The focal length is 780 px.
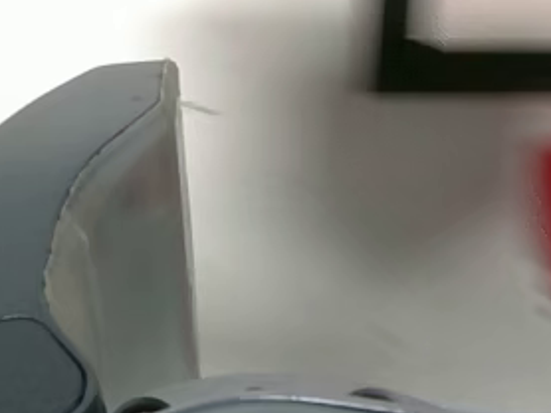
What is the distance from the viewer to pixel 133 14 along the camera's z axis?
0.790 feet

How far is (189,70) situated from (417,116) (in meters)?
0.076

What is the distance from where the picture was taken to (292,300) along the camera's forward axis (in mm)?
308

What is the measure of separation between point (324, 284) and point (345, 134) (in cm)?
6.7

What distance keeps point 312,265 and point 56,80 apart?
11.7 cm

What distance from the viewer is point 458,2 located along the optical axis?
237mm

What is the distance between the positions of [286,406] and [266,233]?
0.227 meters

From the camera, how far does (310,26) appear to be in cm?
24.2

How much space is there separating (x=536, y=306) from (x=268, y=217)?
4.14 inches

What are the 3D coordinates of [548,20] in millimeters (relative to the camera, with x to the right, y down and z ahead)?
(81, -56, 240)

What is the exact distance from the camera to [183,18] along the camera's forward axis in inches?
9.49

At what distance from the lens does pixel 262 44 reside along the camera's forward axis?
0.806 feet

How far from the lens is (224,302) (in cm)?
31.0

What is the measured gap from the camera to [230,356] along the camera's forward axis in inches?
12.87

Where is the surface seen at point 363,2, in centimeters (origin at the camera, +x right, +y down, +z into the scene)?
(2.7, -6.2, 23.7)

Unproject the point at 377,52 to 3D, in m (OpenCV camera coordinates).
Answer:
(0.032, -0.049, 0.247)

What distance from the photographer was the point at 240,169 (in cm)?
27.4

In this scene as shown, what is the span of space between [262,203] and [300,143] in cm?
2.9
